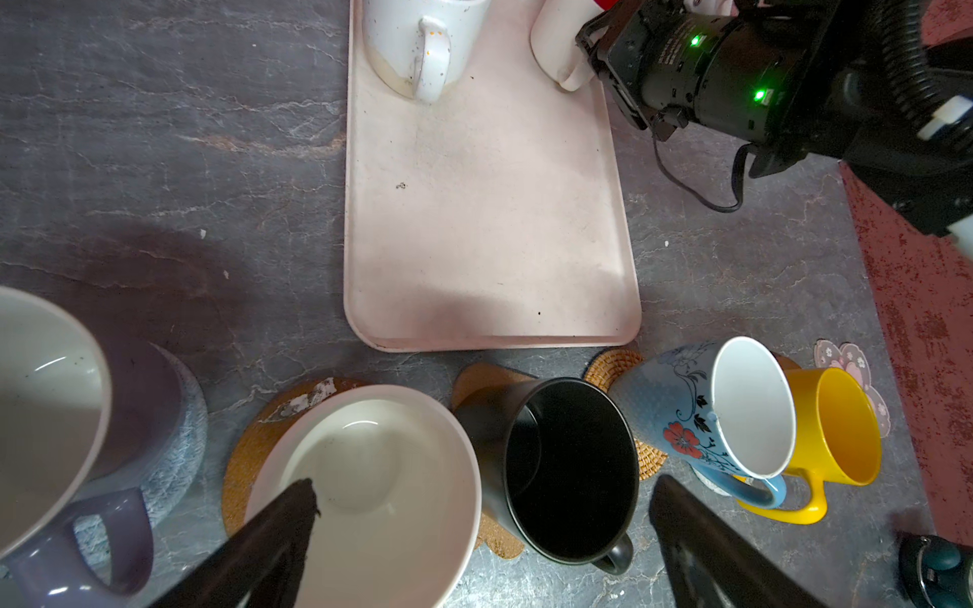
(1) Quick check: fingertips to the rattan coaster at x=295, y=402, along the approach axis, how far? Answer in centimetres. Return JSON.
Solution: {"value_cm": 10.2}
(2) Would a 19 centimetres advance of the TCP along its approach vector fall short of the yellow cup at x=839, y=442? Return JSON.
Solution: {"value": false}
